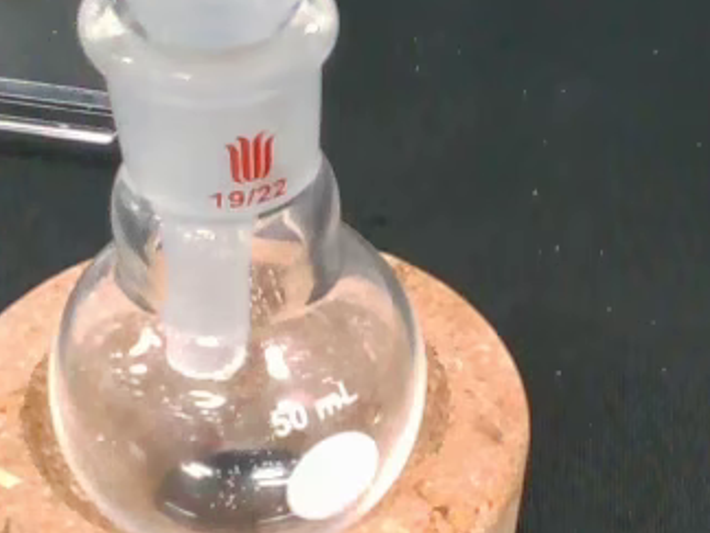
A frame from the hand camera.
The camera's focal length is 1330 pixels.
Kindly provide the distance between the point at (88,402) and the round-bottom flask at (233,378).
2.0 centimeters

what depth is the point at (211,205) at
15.1 centimeters

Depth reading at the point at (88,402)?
17.0 centimeters

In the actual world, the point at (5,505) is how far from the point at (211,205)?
4.9 centimeters

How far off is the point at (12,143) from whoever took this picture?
28.4 centimeters

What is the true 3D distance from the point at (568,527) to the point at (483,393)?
3.4 centimeters

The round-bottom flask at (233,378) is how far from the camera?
16.3 centimeters

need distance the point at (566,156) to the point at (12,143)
11.7 centimeters

